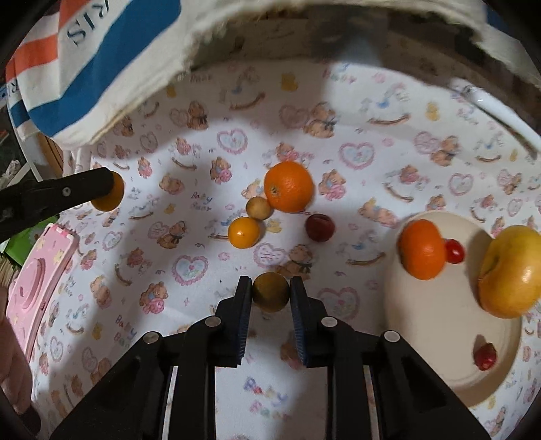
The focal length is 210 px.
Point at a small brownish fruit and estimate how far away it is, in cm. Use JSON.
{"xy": [270, 291], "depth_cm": 11.0}
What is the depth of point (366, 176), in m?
0.197
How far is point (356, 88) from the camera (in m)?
0.135
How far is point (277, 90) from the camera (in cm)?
15.6
